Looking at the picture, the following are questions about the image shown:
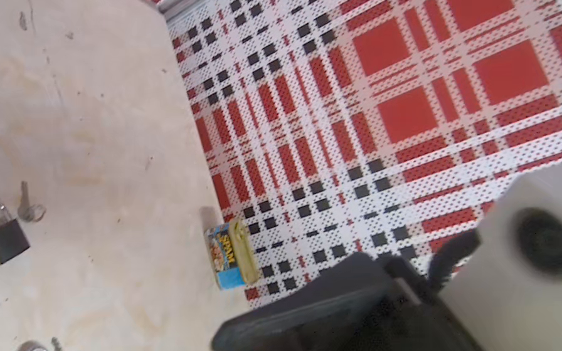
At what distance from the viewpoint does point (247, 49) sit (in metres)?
0.83

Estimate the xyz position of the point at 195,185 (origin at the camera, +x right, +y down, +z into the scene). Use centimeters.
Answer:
(-14.8, 1.5, 70.3)

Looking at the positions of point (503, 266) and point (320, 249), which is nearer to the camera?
point (503, 266)

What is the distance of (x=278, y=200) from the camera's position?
0.81 m

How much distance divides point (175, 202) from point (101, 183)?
0.529ft

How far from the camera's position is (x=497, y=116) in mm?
719

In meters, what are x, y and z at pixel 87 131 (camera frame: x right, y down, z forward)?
(-0.236, -0.050, 0.479)

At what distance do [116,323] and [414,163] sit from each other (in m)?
0.52

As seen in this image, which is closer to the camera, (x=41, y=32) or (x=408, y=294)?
(x=408, y=294)

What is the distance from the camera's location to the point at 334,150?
2.566 feet

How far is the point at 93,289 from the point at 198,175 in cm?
34.2

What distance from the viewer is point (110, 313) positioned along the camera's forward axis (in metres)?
0.42

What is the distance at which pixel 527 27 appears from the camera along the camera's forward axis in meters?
0.71

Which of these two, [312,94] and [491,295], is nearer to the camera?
[491,295]

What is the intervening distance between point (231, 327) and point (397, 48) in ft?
2.23

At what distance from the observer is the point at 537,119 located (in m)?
0.70

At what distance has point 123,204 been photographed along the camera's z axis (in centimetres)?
50.4

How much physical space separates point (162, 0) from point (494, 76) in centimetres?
58.0

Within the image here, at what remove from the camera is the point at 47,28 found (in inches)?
18.41

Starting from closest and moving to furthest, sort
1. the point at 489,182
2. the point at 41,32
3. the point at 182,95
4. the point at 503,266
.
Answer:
the point at 503,266
the point at 41,32
the point at 489,182
the point at 182,95

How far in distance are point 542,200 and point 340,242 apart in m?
0.64

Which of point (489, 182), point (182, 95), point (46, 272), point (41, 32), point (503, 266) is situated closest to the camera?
point (503, 266)

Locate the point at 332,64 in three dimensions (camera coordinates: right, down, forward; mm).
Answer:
(78, -180, 785)
